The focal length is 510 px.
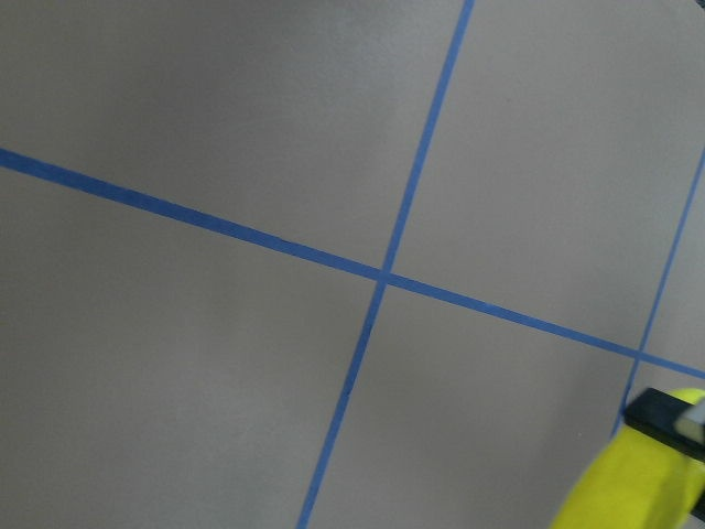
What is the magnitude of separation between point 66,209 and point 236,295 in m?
0.121

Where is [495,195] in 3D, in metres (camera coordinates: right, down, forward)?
(0.132, -0.066, 0.474)

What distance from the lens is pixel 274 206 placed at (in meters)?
0.374

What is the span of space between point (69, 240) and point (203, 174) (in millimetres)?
92

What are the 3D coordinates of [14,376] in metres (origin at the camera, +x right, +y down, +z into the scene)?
(-0.207, 0.067, 0.312)

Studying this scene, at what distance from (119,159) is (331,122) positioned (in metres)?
0.151

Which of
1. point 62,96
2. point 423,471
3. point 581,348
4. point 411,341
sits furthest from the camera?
point 581,348

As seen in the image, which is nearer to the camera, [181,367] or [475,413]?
[181,367]

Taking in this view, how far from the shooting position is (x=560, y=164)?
508mm

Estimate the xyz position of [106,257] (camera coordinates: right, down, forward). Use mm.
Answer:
(-157, -6, 326)

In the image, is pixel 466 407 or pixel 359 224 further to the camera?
pixel 466 407

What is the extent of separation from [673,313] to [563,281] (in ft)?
0.721

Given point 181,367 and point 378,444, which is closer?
point 181,367

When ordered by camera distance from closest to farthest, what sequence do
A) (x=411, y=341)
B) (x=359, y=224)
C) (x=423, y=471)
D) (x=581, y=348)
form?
(x=359, y=224) → (x=411, y=341) → (x=423, y=471) → (x=581, y=348)

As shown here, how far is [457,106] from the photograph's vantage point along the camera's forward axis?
1.436 ft

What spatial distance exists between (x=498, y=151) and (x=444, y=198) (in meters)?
0.073

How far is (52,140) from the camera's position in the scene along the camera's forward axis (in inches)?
11.89

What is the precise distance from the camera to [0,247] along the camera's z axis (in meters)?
0.298

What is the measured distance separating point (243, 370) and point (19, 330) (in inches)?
5.78

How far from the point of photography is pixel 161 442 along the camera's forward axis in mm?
361

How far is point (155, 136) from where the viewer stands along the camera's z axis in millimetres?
329

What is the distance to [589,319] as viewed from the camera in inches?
22.36

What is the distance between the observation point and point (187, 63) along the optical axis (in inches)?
13.02
